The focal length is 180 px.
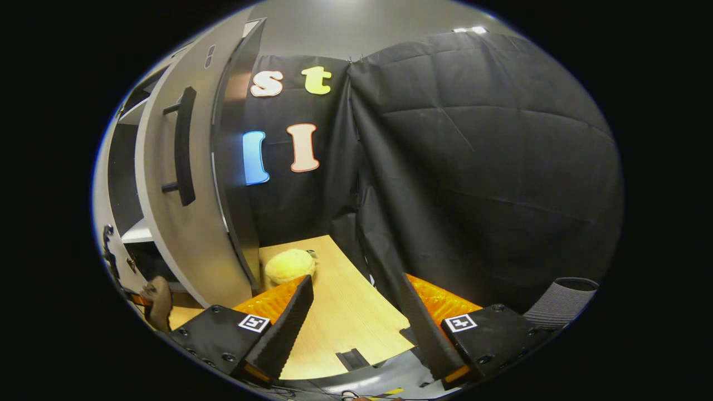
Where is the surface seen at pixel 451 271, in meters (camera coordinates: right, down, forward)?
(0.423, 0.340, 0.663)

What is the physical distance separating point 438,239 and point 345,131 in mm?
843

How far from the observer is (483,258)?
551 mm

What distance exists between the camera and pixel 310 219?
100.9 cm

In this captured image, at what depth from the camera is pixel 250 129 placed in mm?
694

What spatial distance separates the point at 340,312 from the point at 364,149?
2.954 feet

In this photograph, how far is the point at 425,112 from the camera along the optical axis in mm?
574

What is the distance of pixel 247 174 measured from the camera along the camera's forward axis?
0.711m

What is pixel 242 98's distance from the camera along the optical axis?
39.2 centimetres

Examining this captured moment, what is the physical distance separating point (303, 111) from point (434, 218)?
918 mm

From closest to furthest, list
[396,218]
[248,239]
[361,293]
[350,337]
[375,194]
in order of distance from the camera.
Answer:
[350,337], [248,239], [361,293], [396,218], [375,194]

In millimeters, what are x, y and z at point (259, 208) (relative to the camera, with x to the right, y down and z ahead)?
(-498, 21, 816)

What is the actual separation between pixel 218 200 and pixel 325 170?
76.4 cm

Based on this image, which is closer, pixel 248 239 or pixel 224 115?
pixel 224 115

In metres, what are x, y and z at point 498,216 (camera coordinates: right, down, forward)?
(0.492, 0.047, 0.475)

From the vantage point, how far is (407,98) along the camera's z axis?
2.013 feet

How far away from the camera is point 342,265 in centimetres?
70.4

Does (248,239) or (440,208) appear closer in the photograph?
(248,239)

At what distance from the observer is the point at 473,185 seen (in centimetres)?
52.5

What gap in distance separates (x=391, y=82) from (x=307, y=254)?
37.18 inches

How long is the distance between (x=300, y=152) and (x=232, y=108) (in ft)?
1.918

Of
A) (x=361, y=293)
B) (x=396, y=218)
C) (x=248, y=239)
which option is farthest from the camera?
(x=396, y=218)

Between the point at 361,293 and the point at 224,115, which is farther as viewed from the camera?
the point at 361,293
